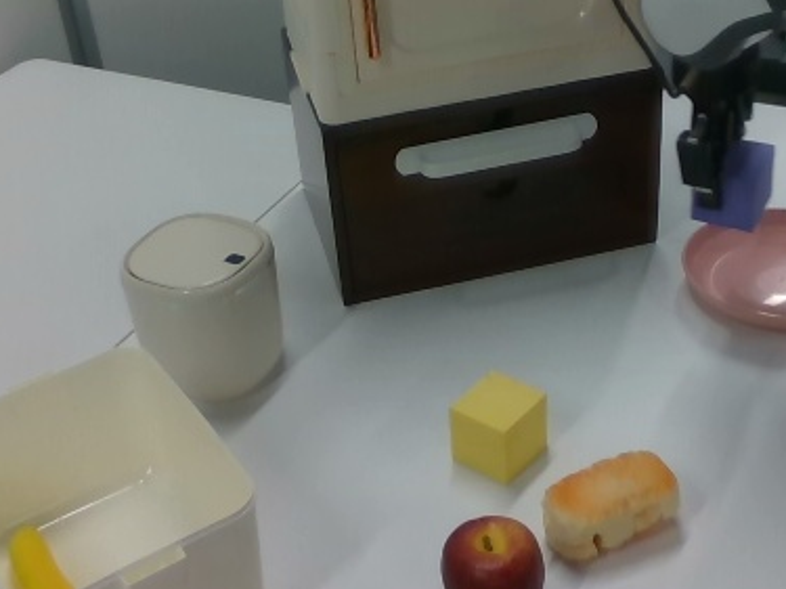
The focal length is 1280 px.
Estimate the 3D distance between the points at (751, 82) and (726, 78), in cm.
3.0
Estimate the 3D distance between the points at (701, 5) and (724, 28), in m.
0.02
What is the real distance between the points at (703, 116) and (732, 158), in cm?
11.3
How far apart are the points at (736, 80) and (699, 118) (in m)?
0.05
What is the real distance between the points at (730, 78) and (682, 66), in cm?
4.2
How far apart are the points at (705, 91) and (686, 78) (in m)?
0.02
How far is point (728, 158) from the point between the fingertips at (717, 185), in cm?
3.0
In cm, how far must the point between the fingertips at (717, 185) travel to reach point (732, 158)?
3.1
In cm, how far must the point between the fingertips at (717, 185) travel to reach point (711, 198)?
4.2
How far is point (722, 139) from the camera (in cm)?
114.5
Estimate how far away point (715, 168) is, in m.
1.16
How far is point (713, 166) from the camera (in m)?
1.16
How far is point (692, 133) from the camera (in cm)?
112.0
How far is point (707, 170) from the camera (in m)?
1.13
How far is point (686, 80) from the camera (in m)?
1.12
